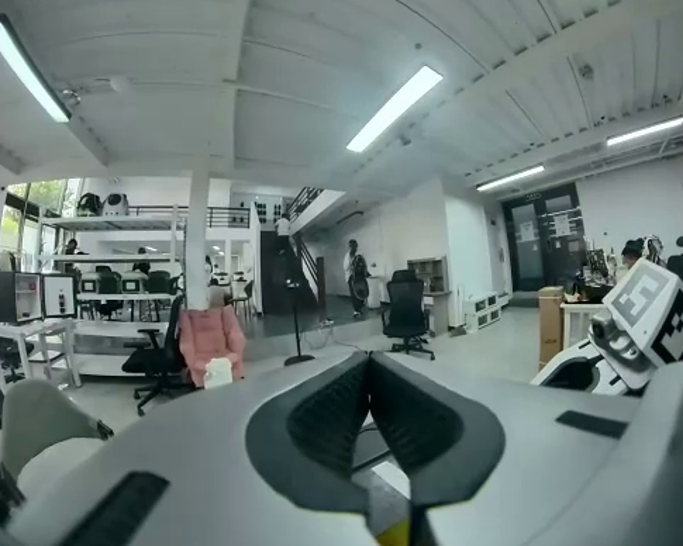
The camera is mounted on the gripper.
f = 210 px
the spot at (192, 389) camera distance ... 192 cm
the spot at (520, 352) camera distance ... 208 cm
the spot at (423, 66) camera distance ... 94 cm
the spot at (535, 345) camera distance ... 210 cm
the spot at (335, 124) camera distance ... 211 cm
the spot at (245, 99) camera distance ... 162 cm
